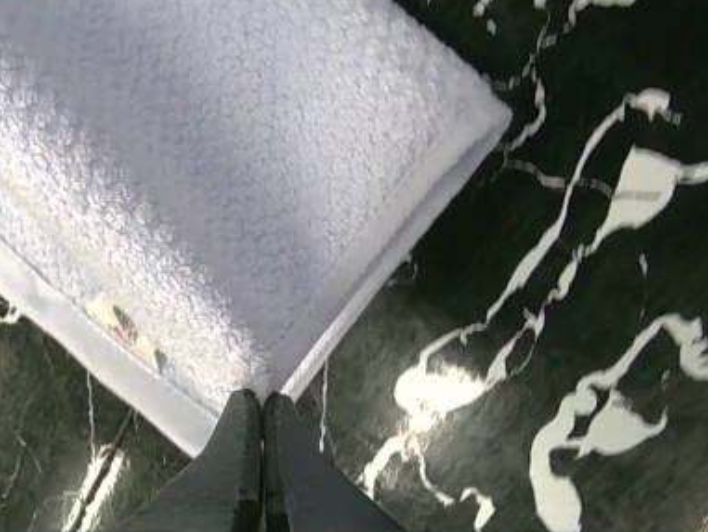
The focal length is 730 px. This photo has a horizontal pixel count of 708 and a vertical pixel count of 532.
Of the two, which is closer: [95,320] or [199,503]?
[199,503]

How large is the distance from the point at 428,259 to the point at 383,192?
0.033 metres

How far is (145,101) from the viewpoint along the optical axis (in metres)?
0.173

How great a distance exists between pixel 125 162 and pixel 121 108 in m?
0.016

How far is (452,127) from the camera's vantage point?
0.174 metres

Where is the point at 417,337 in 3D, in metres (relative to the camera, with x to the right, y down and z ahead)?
(0.017, 0.020, 0.206)

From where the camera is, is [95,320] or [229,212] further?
[95,320]

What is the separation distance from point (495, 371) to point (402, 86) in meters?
0.080

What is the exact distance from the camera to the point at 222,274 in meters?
0.161

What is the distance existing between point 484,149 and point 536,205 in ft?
0.072

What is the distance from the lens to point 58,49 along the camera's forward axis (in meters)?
0.168

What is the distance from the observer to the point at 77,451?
0.248 m

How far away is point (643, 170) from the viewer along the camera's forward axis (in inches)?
7.22

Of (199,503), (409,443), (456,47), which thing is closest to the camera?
(199,503)

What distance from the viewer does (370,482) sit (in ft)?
0.716

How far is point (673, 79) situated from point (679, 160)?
19 mm

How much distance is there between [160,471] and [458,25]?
0.546ft

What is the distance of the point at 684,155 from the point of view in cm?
18.1

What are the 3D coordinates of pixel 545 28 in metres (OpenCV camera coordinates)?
(0.045, -0.056, 0.183)

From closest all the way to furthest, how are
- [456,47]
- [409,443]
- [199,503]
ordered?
[199,503] < [456,47] < [409,443]

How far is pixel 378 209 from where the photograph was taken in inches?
6.92

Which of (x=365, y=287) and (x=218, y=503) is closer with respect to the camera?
(x=218, y=503)

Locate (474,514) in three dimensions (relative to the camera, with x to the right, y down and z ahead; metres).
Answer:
(0.035, 0.072, 0.211)
